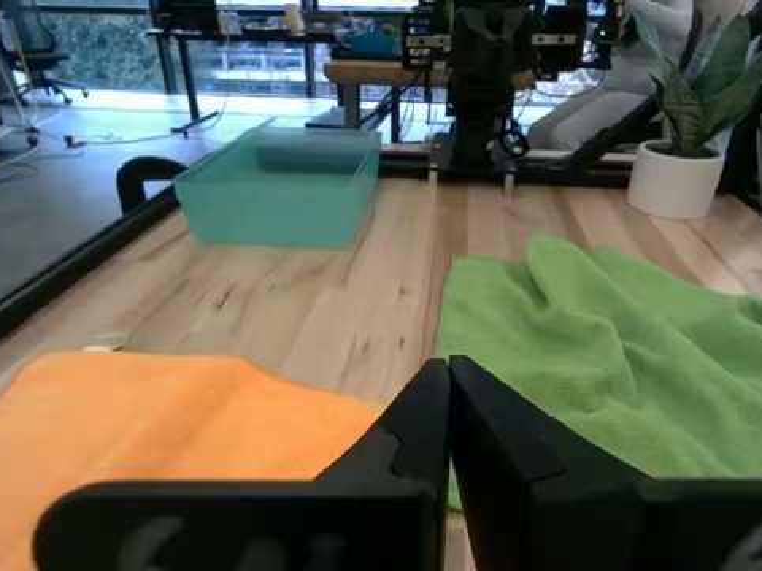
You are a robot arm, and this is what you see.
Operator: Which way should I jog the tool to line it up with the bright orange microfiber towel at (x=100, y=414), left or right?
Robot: left
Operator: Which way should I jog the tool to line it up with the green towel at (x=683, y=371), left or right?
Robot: right
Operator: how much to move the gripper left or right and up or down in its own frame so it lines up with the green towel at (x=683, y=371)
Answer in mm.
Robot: right: 177mm, down: 109mm
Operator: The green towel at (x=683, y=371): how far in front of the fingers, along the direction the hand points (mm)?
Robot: approximately 201mm
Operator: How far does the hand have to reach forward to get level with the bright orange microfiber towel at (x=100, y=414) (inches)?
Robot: approximately 6.7in
